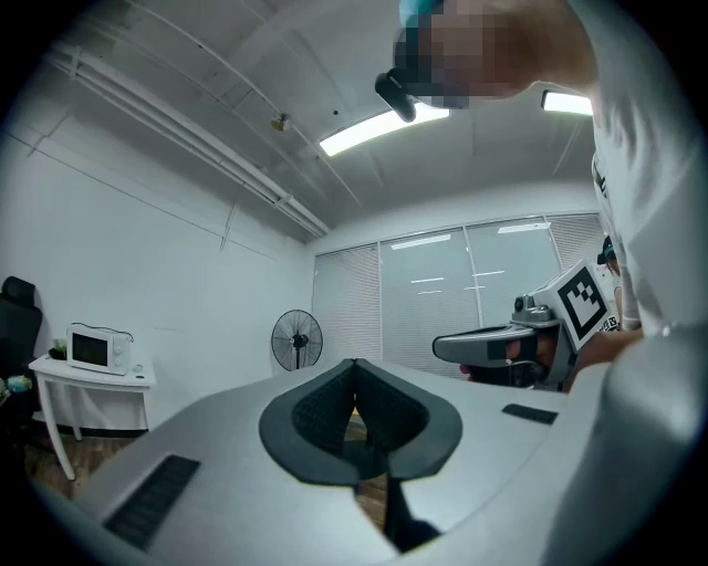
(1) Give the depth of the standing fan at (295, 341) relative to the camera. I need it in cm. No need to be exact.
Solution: 210 cm
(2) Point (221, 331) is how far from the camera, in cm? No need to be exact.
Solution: 160 cm
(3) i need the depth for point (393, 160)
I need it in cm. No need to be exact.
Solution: 241 cm
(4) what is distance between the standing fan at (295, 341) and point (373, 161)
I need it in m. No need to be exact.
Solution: 2.78 m
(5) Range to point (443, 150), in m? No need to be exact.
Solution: 2.13 m
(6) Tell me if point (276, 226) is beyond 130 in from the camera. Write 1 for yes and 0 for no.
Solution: 0
